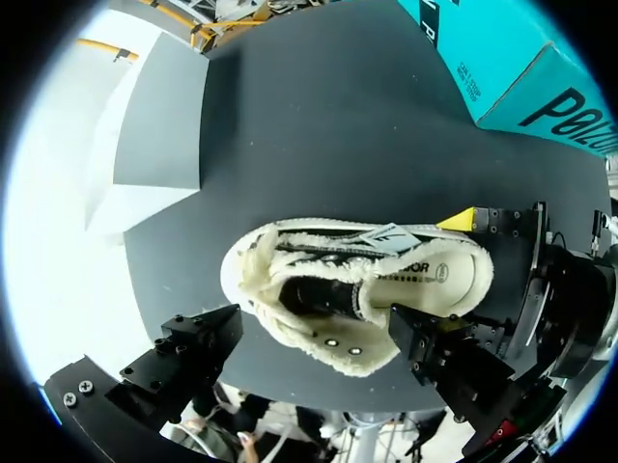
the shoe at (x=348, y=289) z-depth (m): 0.124
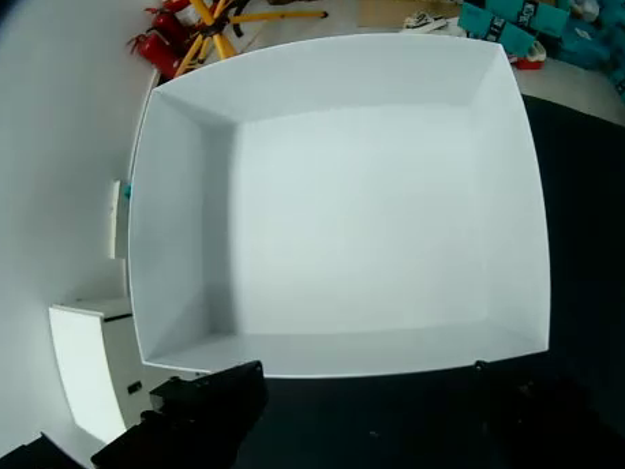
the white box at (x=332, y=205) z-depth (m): 0.344
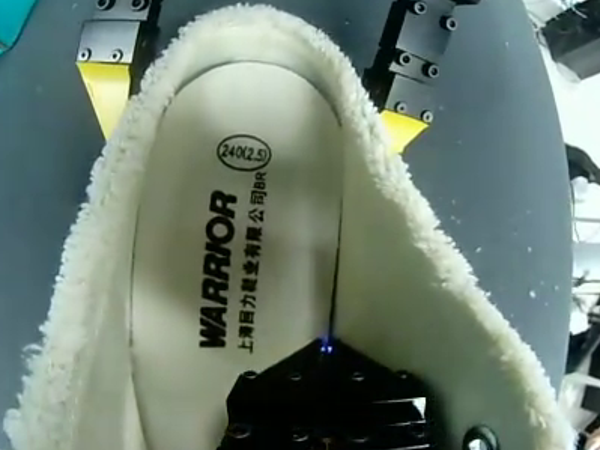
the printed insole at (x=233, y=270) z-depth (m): 0.097
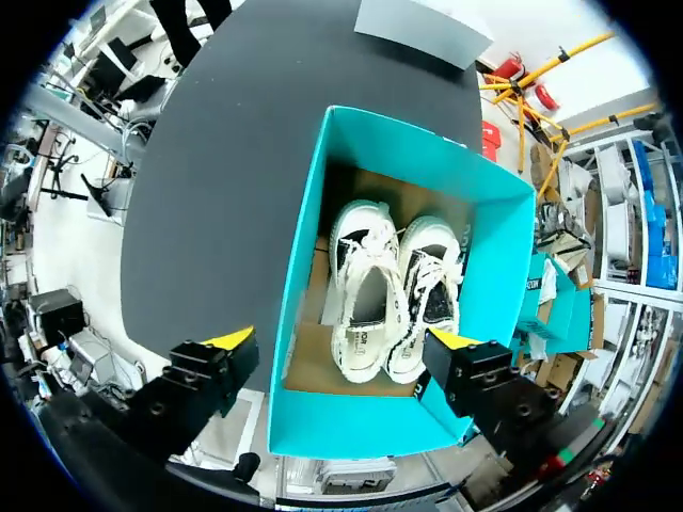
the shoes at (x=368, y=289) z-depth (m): 0.299
